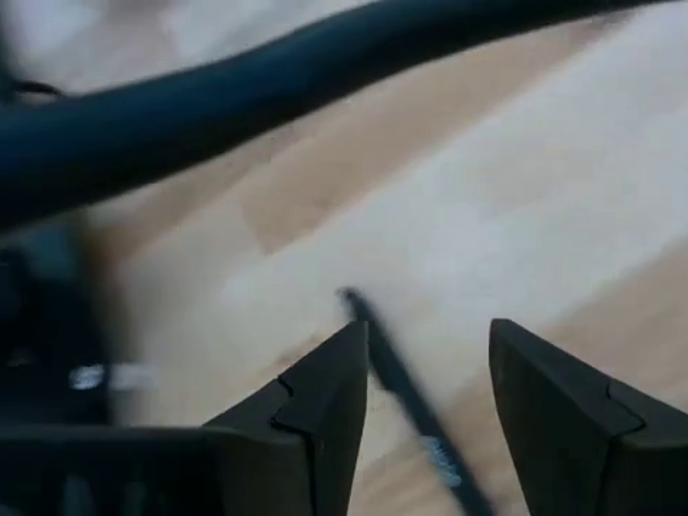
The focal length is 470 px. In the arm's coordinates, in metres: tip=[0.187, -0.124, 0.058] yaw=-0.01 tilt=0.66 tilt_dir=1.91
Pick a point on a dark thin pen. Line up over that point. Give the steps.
Dark thin pen: at (407, 402)
Going straight down, the gripper lands at: (465, 361)
Error right in the picture ≈ -0.023 m
Error up in the picture ≈ -0.015 m
Picture right, in the arm's axes = (cos(yaw), sin(yaw)) = (cos(-0.01), sin(-0.01)) = (1.000, -0.010)
Picture up, in the arm's axes = (-sin(yaw), cos(yaw)) = (0.010, 1.000)
Move = error right × picture right + error up × picture up = -0.023 × (1.000, -0.010) + (-0.015) × (0.010, 1.000) = (-0.023, -0.015) m
Target = tip + move = (0.187, -0.124) + (-0.023, -0.015) = (0.164, -0.139) m
Distance to move = √((-0.023)² + (-0.015)²) = 0.027 m
Lined up before moving (within 0.02 m)? 0.027 ≥ 0.02, so no
